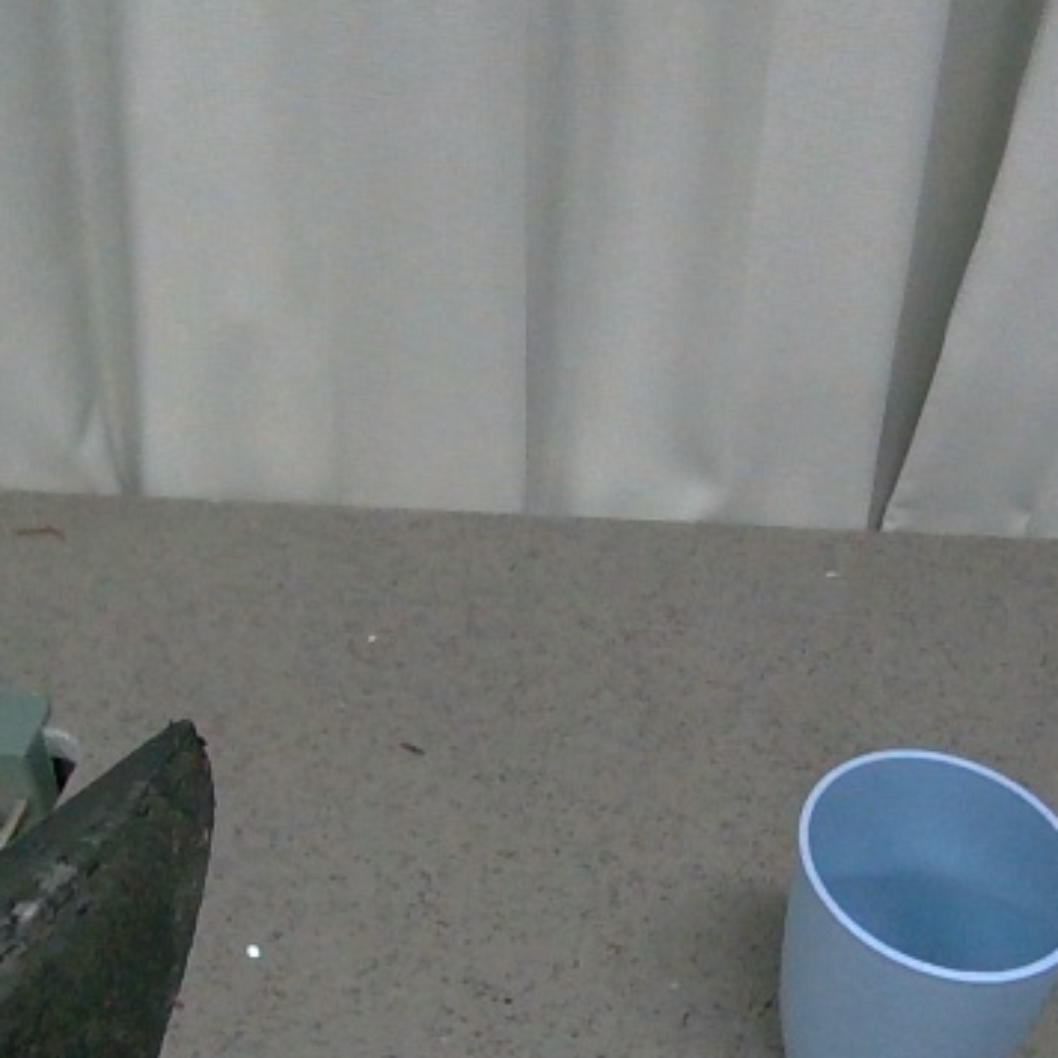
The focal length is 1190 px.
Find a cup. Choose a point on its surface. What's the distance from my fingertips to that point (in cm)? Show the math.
Where the fingertips would meet: at (708, 765), depth ~ 10.2 cm
Cup: at (940, 890), depth ~ 36.7 cm
Ahead = object depth - fingertip depth = 36.7 - 10.2 = 26.5 cm
Right of the fingertips ~ 9.9 cm
Down from the fingertips ~ 8.7 cm
Distance = sqrt(ahead**2 + right**2 + down**2) = sqrt(26.5**2 + 9.9**2 + 8.7**2) = 29.6 cm
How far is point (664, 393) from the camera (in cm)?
60.6
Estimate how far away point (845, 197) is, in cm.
54.0
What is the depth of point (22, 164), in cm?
55.1
